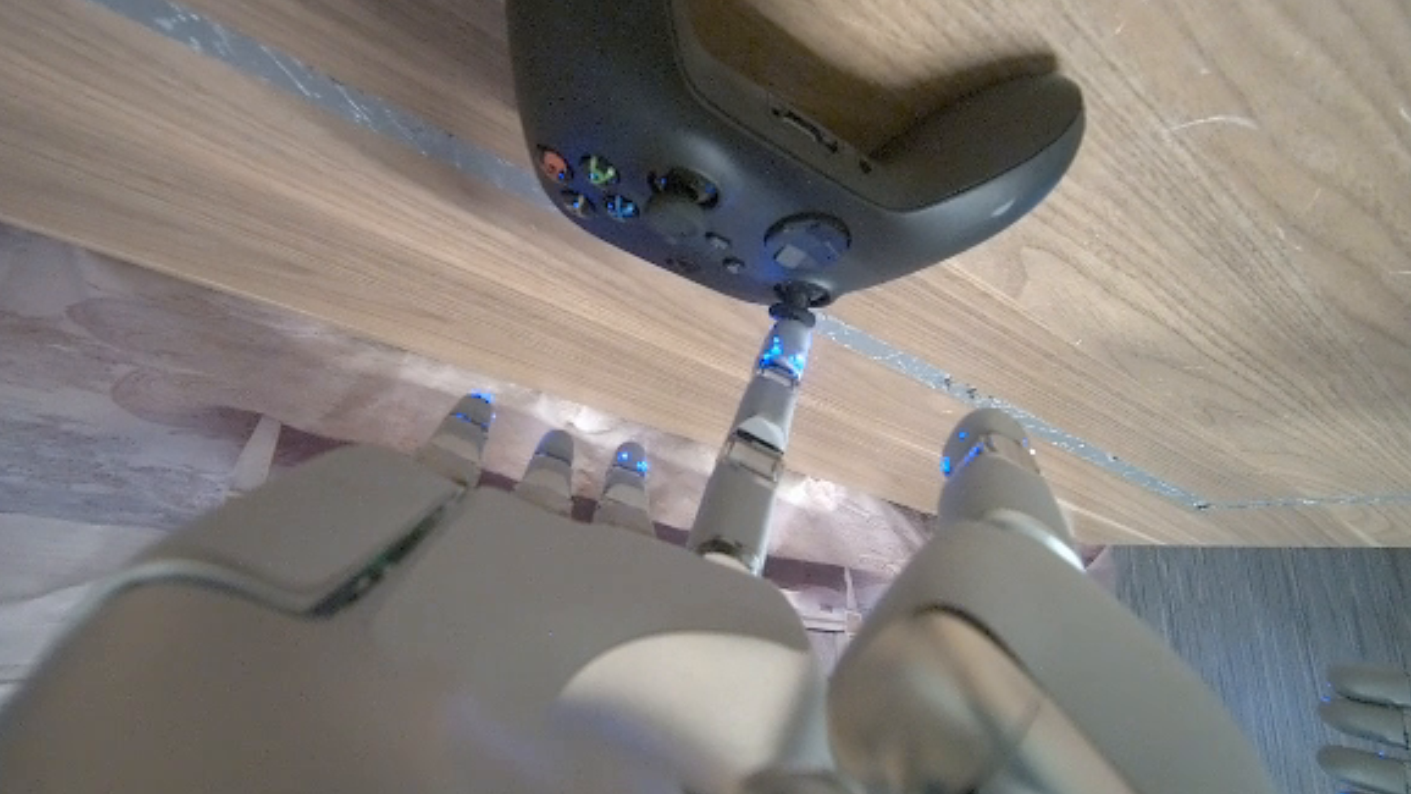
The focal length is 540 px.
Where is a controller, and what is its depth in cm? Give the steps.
Pixel: (689, 167)
Edge pixels: (513, 54), (1007, 224)
Span in pixels = sqrt((1007 - 513)^2 + (224 - 54)^2) = 522 px
True span ≈ 13.4 cm
Distance from the camera = focal length * true span / span in pixels = 540 * 13.4 / 522 = 13.9 cm
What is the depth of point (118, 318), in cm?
35.3
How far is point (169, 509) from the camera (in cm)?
34.1
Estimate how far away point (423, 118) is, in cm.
20.3
